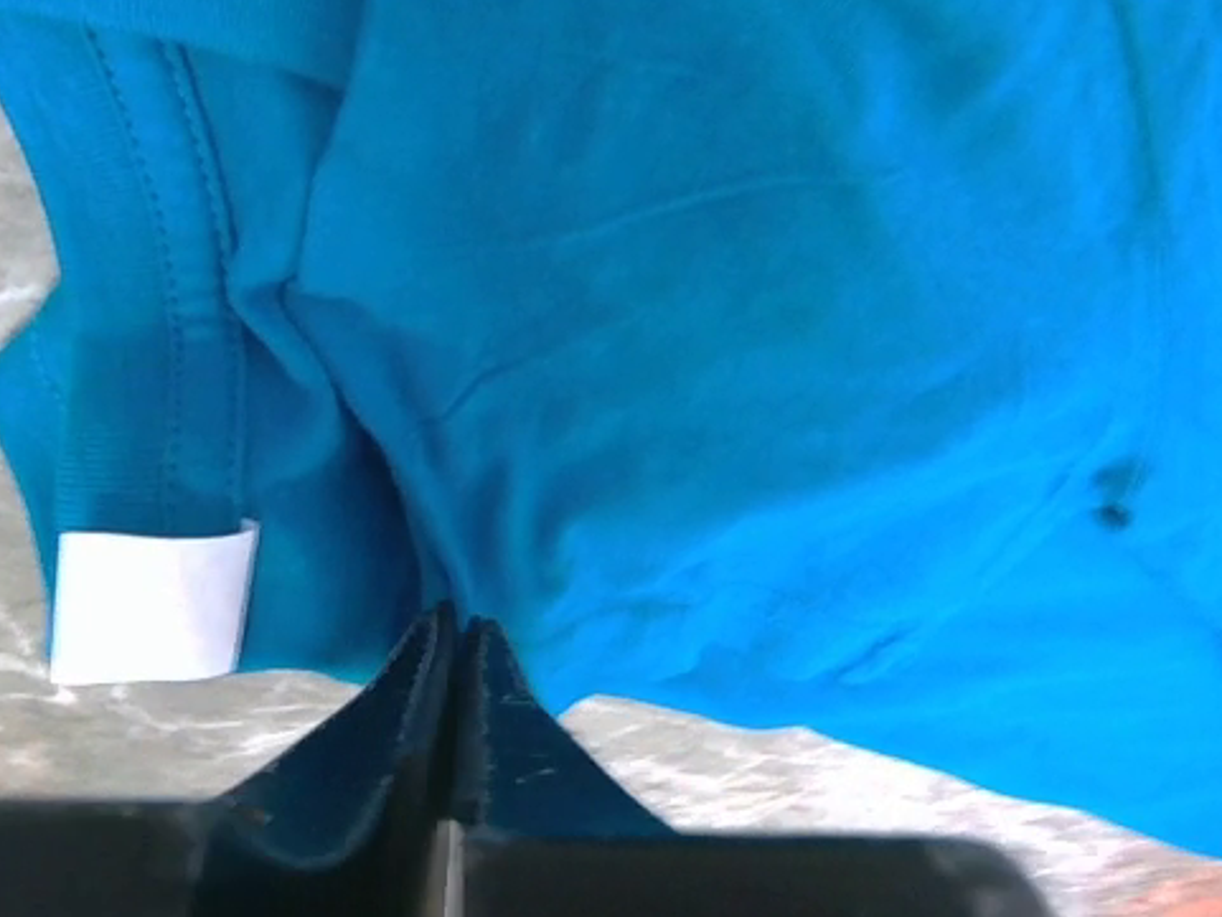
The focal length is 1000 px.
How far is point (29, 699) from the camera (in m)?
0.218
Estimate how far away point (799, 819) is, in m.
0.326
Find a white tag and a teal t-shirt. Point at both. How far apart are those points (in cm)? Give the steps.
White tag: at (143, 610), depth: about 15.4 cm
Teal t-shirt: at (781, 306), depth: about 15.9 cm
Difference across the image: about 11.1 cm
Depth difference = 15.9 - 15.4 = 0.5 cm
Total distance = sqrt(difference across the image^2 + depth difference^2) = sqrt(11.1^2 + 0.5^2) = 11.1 cm
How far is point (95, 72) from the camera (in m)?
0.120
